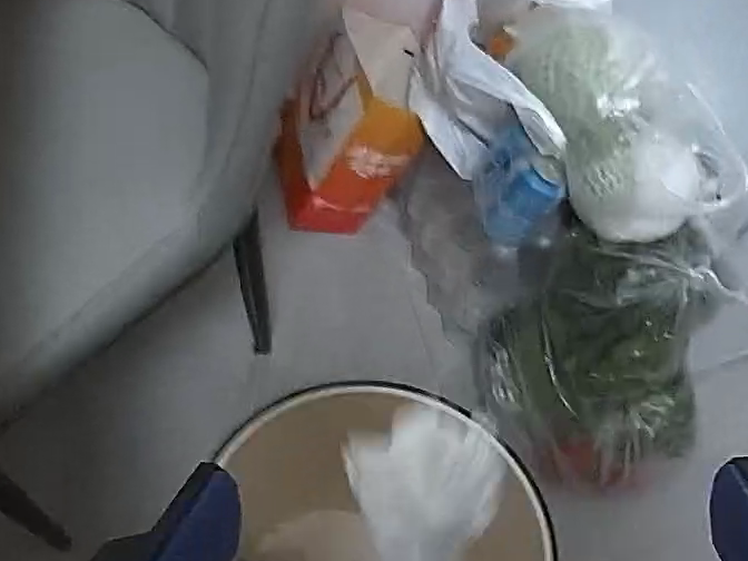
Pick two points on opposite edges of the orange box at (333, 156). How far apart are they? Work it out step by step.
Physical span ≈ 33.0 cm
Edge pixels: (292, 226), (410, 31)
Span in pixels = √((410 − 292)² + (226 − 31)²) = 228 px
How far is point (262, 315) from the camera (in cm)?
81.4
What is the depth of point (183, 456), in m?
0.791
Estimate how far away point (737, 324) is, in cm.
89.7
